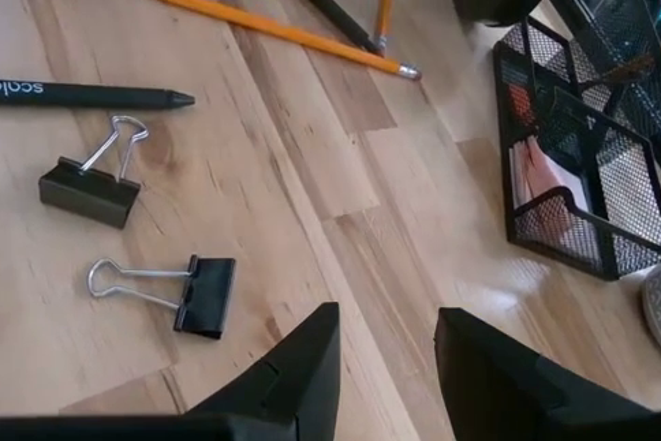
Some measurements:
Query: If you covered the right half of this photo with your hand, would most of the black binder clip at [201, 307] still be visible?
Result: Yes.
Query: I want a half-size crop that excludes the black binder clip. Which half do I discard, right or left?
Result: Left.
